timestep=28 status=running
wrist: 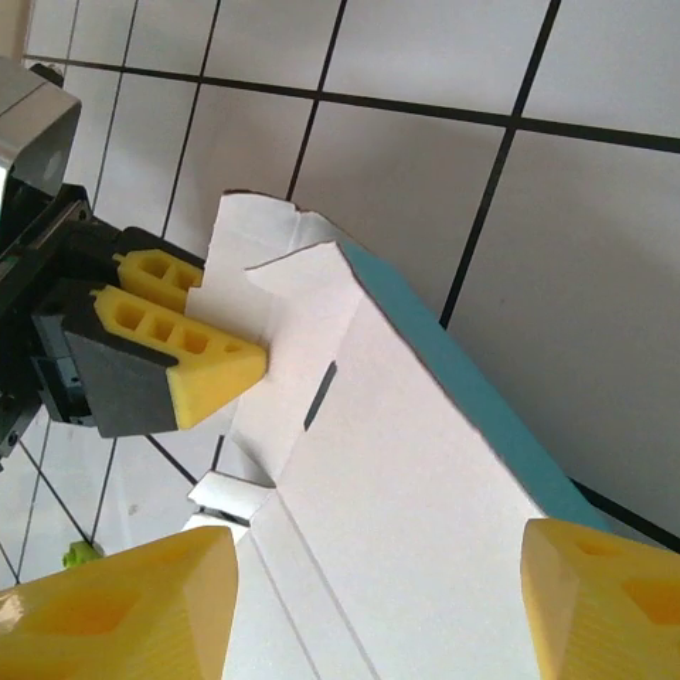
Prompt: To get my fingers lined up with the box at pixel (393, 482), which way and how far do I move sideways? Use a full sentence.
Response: The lateral move that lines the hand up with the box at pixel (393, 482) is 0.3 inches to the right.

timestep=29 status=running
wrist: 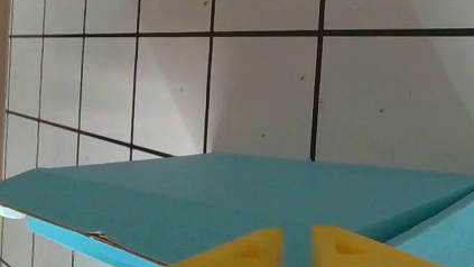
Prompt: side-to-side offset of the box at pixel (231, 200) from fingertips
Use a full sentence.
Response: To line the gripper up with the box at pixel (231, 200), it needs to move 0.9 inches to the left.

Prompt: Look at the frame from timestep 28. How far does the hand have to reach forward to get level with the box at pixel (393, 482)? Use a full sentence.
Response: Depth-wise, along the approach, the box at pixel (393, 482) lies in front of the fingers by 3.5 inches.

